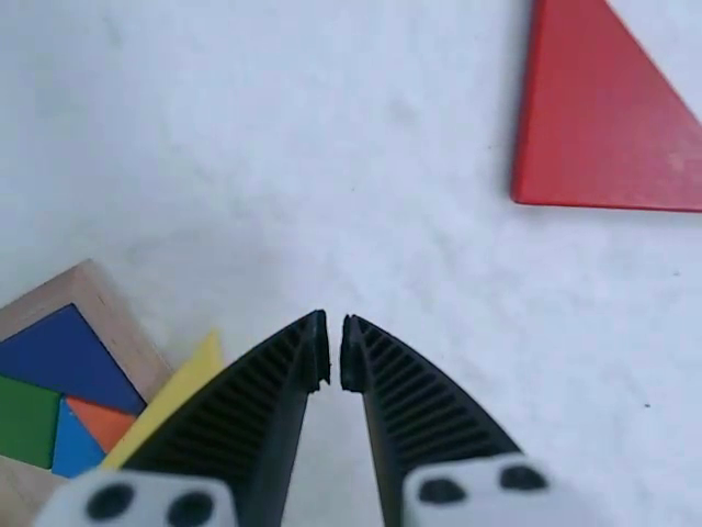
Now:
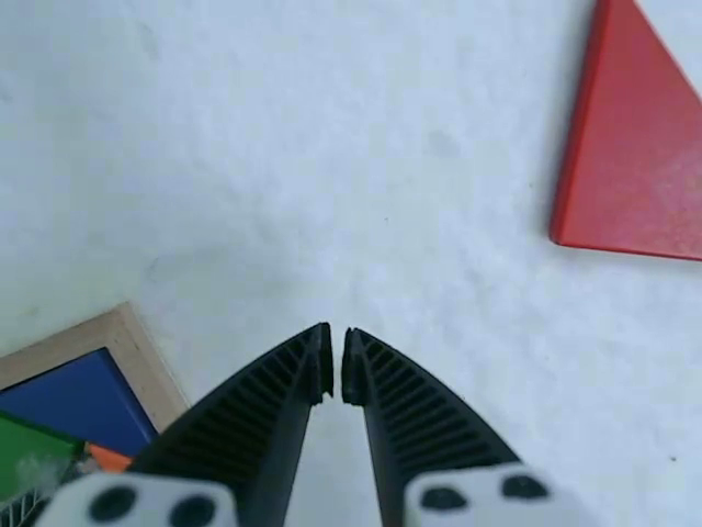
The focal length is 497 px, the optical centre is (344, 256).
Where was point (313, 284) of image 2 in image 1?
[291, 258]
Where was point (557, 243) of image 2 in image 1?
[517, 201]
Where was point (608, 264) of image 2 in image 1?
[568, 219]
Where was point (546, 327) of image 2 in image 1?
[515, 285]
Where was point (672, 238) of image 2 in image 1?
[626, 189]
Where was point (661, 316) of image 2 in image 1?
[624, 267]
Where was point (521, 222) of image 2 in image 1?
[483, 184]
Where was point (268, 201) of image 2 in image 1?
[242, 180]
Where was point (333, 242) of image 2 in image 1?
[307, 216]
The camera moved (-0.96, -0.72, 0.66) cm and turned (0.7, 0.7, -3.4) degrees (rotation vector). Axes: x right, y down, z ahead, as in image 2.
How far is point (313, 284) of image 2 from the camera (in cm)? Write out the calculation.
Same point in image 1: (291, 258)
Lens distortion: small
With the camera's turn undone = (291, 258) rotated by (-0.7, -0.7, 3.4) degrees = (285, 261)
Parallax in x = 285 - 313 = -28 px
Pixels from centre = 285 - 344 = -59 px
Depth = (focal length * move right - pixels from centre * move ahead) / parallax = (497 * (-0.96) - (-59) * 0.66) / (-28) = (-477.12 - (-38.94)) / (-28) = -438.18 / (-28) = 15.6 cm
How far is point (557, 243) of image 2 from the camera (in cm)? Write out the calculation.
Same point in image 1: (517, 201)
Lens distortion: small
With the camera's turn undone = (517, 201) rotated by (-0.7, -0.7, 3.4) degrees = (513, 217)
Parallax in x = 513 - 557 = -44 px
Pixels from centre = 513 - 344 = 169 px
Depth = (focal length * move right - pixels from centre * move ahead) / parallax = (497 * (-0.96) - 169 * 0.66) / (-44) = (-477.12 - 111.54) / (-44) = -588.66 / (-44) = 13.4 cm
